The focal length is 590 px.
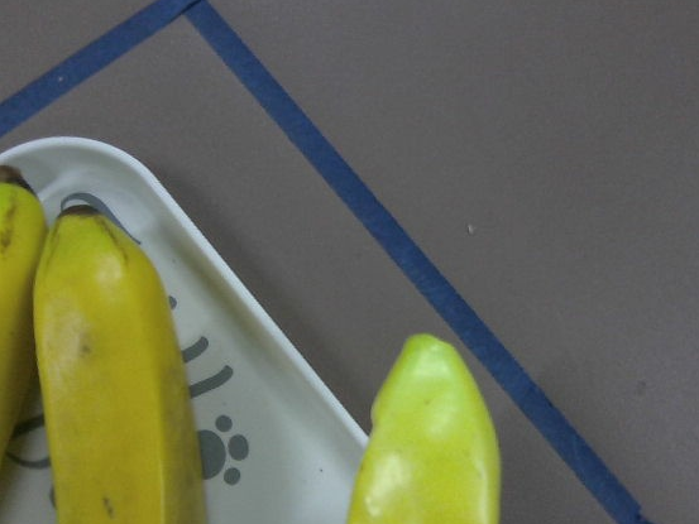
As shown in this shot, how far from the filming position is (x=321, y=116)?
0.674 ft

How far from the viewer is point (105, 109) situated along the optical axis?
20.0cm

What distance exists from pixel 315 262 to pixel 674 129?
0.14m

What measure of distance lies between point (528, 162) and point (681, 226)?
0.06 metres

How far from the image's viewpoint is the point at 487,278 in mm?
198

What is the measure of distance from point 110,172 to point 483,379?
0.14 metres

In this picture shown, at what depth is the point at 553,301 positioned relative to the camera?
0.20m

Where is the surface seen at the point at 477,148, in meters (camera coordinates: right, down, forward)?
(0.045, -0.040, 0.207)

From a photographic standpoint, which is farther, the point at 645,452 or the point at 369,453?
the point at 645,452

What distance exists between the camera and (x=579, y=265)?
0.662 feet

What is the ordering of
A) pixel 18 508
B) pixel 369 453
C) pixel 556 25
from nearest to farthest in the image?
pixel 369 453 < pixel 18 508 < pixel 556 25

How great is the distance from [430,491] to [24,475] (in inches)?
5.04

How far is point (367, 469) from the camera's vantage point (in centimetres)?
12.6

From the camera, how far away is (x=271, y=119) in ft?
0.67

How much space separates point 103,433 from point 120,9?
0.14 m

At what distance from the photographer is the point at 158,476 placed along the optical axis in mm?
145

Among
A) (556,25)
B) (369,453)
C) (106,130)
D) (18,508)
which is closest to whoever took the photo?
(369,453)

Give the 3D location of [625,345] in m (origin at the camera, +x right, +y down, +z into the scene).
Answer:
(0.094, 0.028, 0.197)

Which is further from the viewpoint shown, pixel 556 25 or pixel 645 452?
pixel 556 25

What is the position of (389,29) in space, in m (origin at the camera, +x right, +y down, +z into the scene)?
(0.015, -0.084, 0.214)

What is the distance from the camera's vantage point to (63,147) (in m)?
0.19

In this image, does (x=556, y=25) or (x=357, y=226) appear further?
(x=556, y=25)

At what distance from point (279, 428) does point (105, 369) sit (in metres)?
0.06
